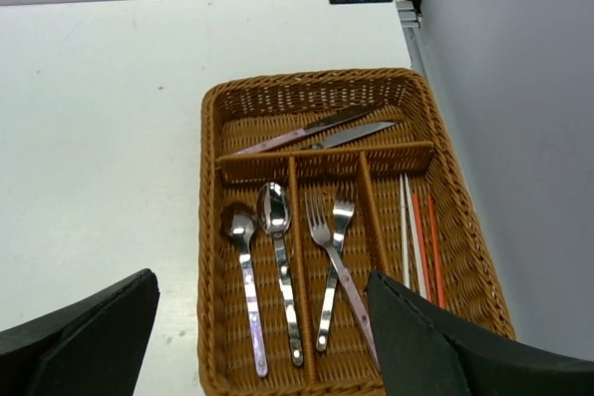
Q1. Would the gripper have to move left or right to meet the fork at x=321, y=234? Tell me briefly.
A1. Right, that's it.

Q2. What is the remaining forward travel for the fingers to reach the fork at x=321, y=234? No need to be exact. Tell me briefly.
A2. 21 cm from the fingertips.

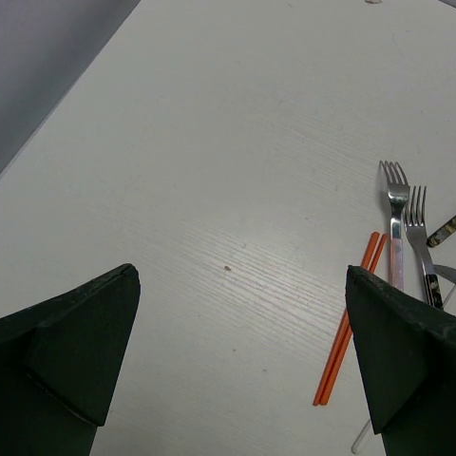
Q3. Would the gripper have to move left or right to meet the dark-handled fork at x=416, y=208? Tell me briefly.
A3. Right, that's it.

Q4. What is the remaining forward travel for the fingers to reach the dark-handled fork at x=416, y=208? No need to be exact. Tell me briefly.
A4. 21 cm from the fingertips.

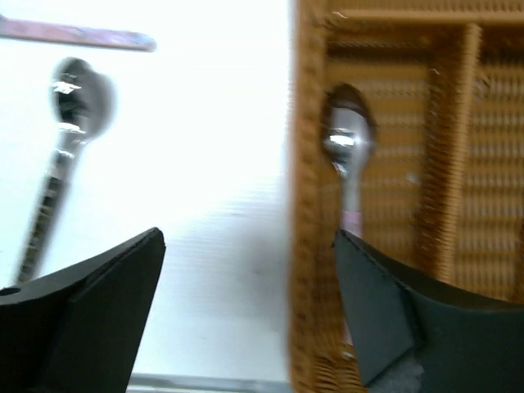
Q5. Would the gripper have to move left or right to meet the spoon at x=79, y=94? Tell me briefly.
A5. Left, that's it.

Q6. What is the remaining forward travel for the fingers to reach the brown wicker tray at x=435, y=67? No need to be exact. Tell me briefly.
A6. 14 cm from the fingertips.

